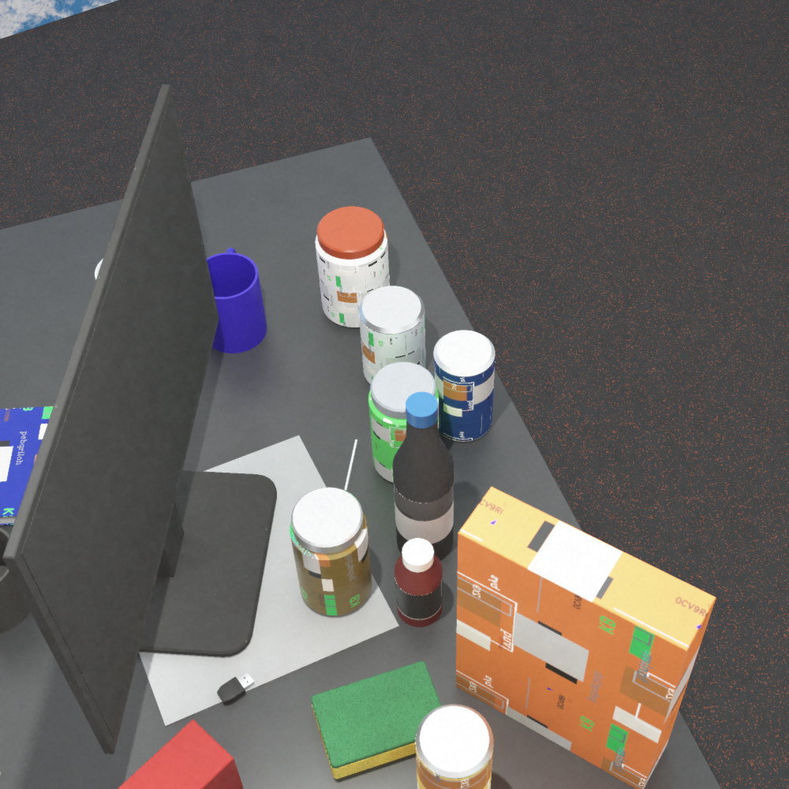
Q: Now determine: the jar at (331, 551) or the spot at pixel (278, 90), which is farther from the camera?
A: The spot at pixel (278, 90)
Q: I'd like to know which is nearer the camera: the monitor at (135, 461) or the can at (464, 384).
A: The monitor
Q: How far does the jar at (331, 551) sit from the monitor at (135, 461)? I need it in centimetres.
A: 20.5 centimetres
Q: Need depth of the bottle at (424, 479) from the camera. I need it in centimetres.
A: 117.2 centimetres
Q: Which lies at the greater depth: the spot at pixel (332, 579) or the spot at pixel (458, 753)?
A: The spot at pixel (332, 579)
Q: Distance between the can at (464, 384) and the spot at pixel (375, 385) please
I need it in centimetres.
A: 10.0 centimetres
Q: Can you measure the spot at pixel (278, 90) to the bottle at (424, 479)? I need it in centimetres.
A: 239.4 centimetres
